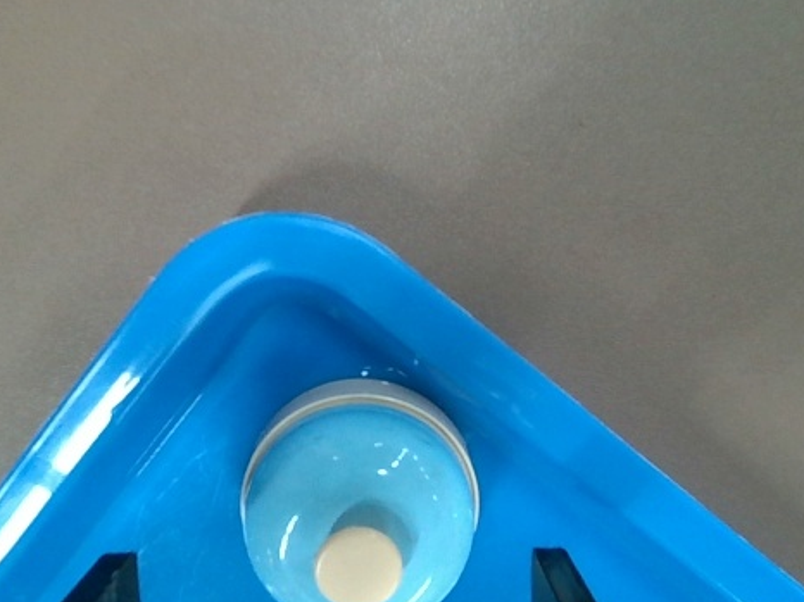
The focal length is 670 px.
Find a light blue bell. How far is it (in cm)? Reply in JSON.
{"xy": [361, 507], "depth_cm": 15.4}
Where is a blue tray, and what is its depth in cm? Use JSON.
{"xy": [100, 421], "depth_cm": 15.1}
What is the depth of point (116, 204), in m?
0.176
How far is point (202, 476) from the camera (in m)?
0.188
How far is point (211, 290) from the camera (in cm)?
14.7
